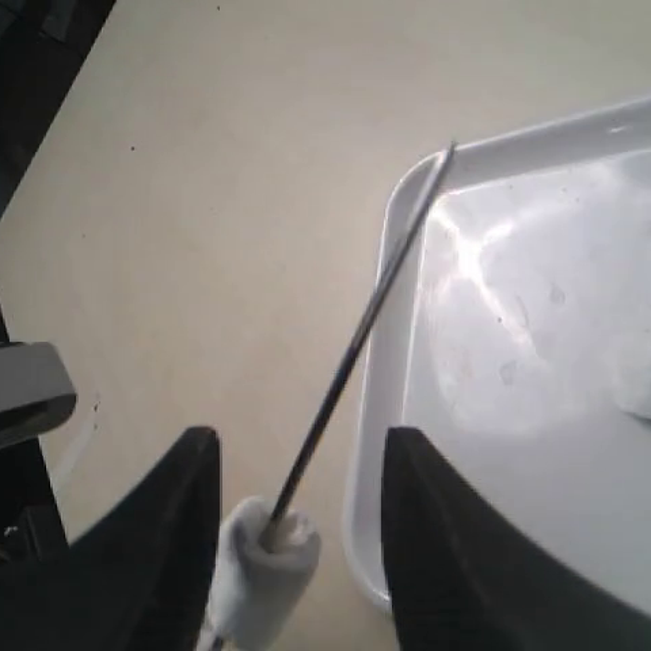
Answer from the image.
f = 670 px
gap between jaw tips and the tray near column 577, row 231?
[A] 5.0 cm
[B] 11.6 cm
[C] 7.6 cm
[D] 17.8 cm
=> D
